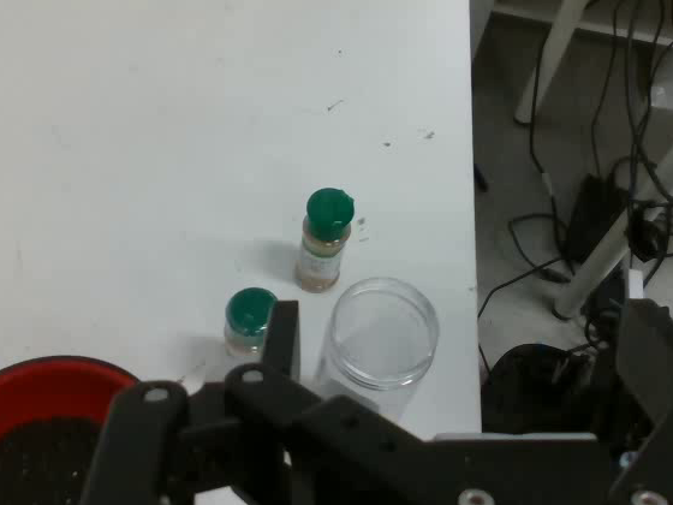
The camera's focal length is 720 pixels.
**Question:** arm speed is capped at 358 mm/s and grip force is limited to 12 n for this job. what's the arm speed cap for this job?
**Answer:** 358 mm/s

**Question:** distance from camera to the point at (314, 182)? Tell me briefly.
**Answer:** Maybe 0.673 m.

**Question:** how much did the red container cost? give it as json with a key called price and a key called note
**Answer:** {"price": null, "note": "can't tell the price from a photo"}

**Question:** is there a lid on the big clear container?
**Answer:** no, its top looks open.

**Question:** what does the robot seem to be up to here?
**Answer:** it looks like it's handling or sorting some small containers on a white table, though the exact goal isn't clear.

